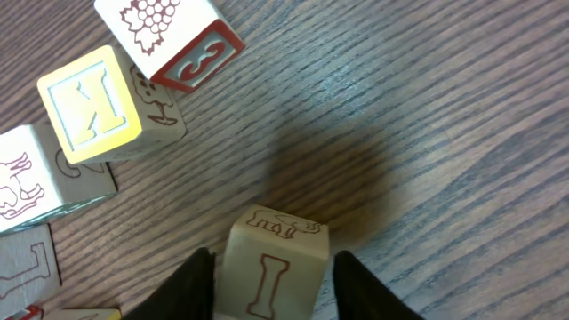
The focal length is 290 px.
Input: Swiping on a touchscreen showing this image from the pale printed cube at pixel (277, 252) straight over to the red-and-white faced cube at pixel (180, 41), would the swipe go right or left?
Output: left
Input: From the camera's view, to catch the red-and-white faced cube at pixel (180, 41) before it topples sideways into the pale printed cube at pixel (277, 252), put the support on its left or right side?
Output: right
